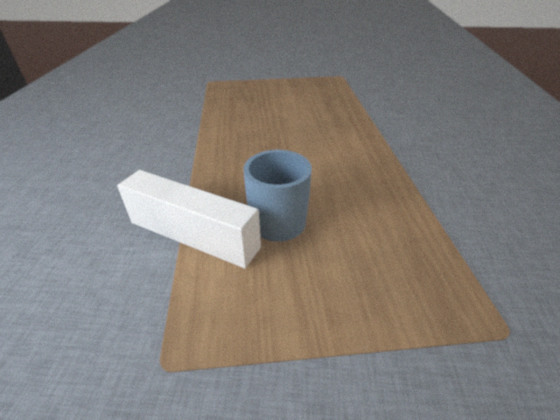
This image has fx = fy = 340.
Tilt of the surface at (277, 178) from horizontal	88°
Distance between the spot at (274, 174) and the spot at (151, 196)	11.3 cm
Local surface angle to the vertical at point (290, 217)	2°
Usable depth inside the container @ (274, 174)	5.7 cm
